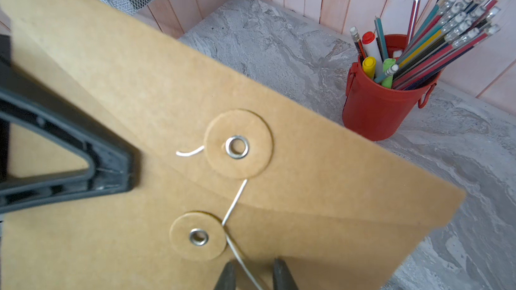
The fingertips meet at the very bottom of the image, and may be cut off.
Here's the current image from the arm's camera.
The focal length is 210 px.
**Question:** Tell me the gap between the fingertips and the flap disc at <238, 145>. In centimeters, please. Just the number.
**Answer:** 5.8

